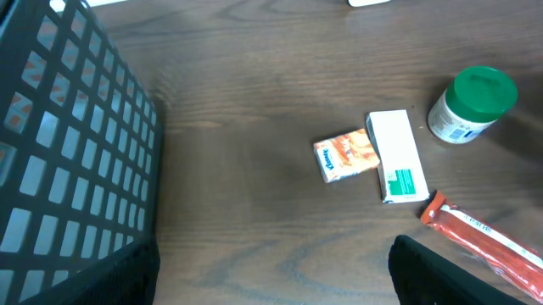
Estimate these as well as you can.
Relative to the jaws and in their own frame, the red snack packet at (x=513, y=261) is 27 cm right, 18 cm down and 16 cm forward.
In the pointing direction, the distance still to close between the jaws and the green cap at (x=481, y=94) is 24 cm.
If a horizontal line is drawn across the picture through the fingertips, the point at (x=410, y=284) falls below it.
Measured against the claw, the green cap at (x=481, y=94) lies right.
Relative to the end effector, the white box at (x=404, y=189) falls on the right.
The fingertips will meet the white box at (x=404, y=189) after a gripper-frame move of 16 cm right, 12 cm down and 22 cm forward.
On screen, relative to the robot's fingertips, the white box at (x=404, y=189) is higher.
